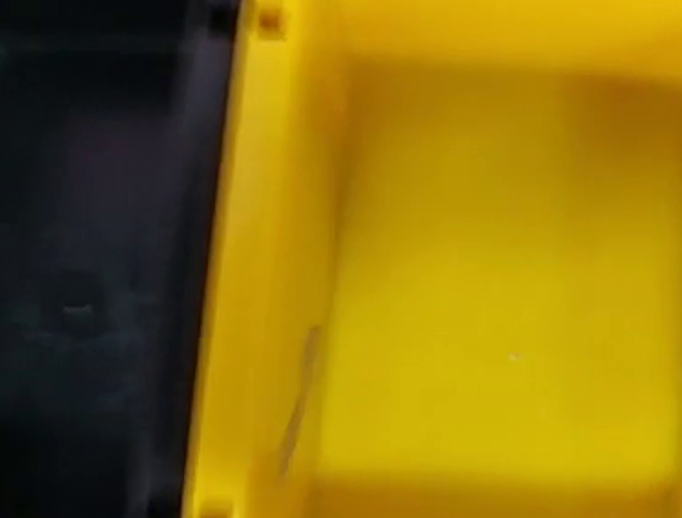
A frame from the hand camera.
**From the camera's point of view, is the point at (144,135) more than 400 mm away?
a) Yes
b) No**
b

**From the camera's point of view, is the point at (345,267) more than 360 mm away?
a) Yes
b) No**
b

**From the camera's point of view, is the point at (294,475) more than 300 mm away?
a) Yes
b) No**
b

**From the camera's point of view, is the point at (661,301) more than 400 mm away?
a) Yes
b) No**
b

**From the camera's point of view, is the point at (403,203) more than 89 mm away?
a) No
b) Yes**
b

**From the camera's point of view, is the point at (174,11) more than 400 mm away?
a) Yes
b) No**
b

